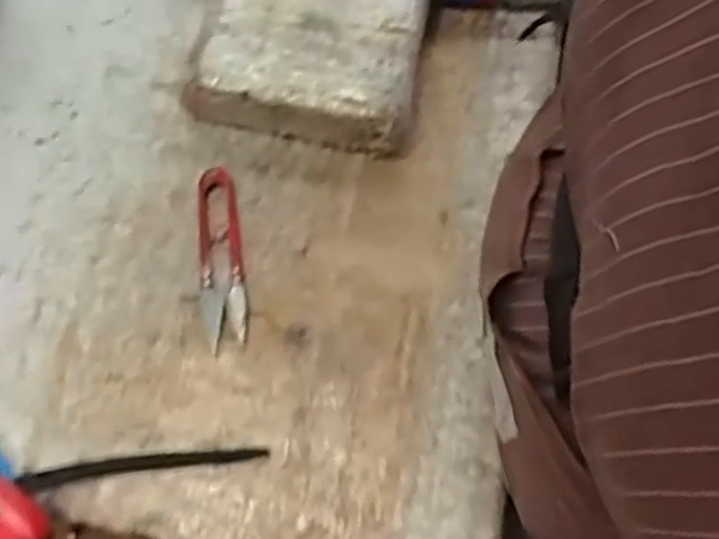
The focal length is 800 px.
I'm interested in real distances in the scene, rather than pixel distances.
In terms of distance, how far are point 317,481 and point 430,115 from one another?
0.806 ft

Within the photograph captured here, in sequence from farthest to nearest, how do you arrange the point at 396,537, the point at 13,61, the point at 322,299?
the point at 13,61 > the point at 322,299 > the point at 396,537

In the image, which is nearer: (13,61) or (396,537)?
(396,537)

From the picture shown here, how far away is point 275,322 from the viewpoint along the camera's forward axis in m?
0.481

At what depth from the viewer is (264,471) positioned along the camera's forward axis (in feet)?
1.477

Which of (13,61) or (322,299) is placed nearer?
(322,299)

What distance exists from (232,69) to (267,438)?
0.226 meters

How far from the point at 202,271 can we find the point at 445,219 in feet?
0.514

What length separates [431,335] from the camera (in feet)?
1.592

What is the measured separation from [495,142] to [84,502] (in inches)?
13.14

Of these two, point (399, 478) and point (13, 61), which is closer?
point (399, 478)

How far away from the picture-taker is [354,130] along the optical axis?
1.625 ft

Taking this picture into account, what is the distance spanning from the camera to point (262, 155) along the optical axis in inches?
20.59

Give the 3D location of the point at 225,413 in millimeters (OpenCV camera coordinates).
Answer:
(-78, 84, 465)

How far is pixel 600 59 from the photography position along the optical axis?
0.335 metres

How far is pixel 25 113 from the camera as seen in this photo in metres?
0.532

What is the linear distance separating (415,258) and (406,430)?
10.8cm

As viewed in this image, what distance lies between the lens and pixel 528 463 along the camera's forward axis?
0.380m

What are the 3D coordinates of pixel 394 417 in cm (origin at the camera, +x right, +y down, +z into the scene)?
(2.0, 8.5, 46.3)

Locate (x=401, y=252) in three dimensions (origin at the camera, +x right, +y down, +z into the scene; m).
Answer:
(0.026, -0.011, 0.501)

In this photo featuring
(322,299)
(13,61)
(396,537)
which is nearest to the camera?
(396,537)

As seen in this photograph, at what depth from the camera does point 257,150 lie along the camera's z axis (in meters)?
0.524
